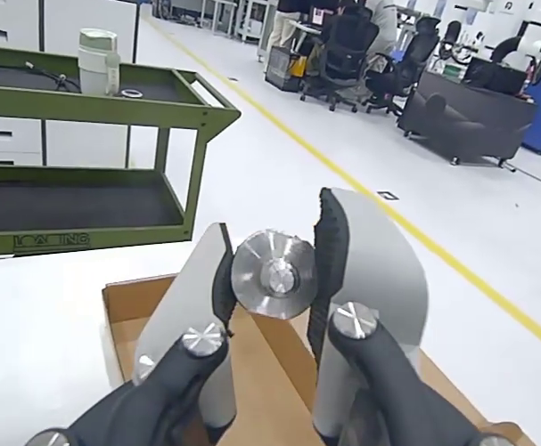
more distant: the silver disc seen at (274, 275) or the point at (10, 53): The point at (10, 53)
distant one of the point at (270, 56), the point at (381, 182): The point at (270, 56)
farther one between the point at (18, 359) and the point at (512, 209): The point at (512, 209)
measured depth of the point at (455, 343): 5.3 feet
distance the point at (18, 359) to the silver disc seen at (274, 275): 1.8 feet
